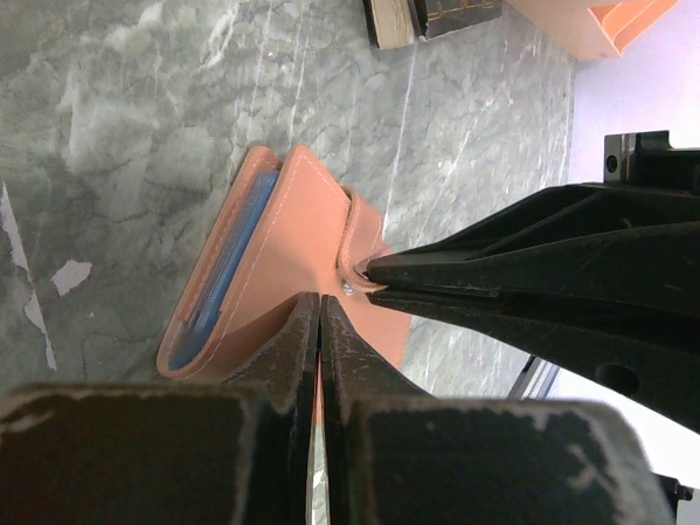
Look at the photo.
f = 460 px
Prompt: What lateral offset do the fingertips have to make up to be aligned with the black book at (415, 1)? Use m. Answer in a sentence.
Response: My estimate is 0.032 m to the right.

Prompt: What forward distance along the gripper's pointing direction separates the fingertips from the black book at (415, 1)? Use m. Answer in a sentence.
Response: It's 0.099 m.

